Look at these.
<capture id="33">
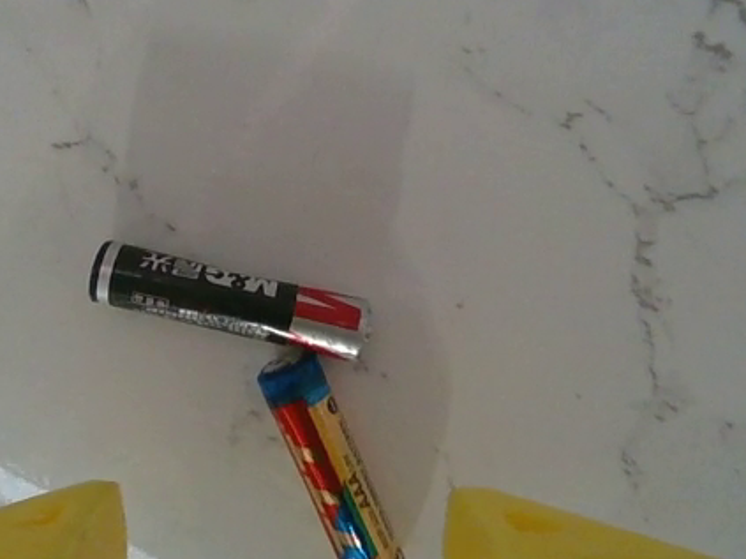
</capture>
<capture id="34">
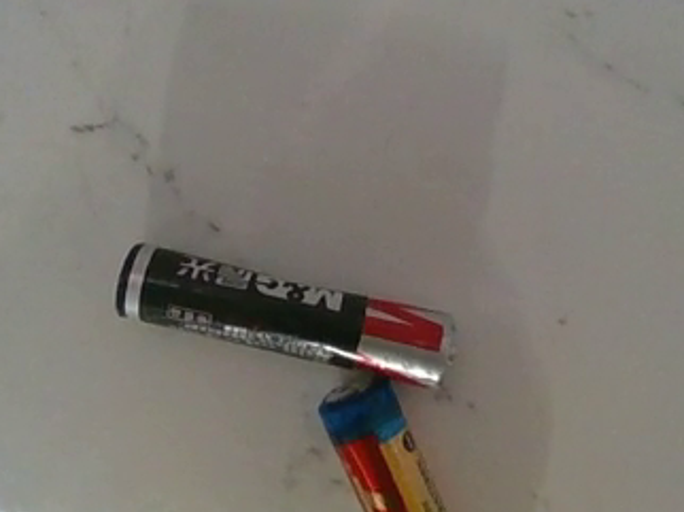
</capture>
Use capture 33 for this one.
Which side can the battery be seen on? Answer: Left
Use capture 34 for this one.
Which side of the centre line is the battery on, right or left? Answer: Left
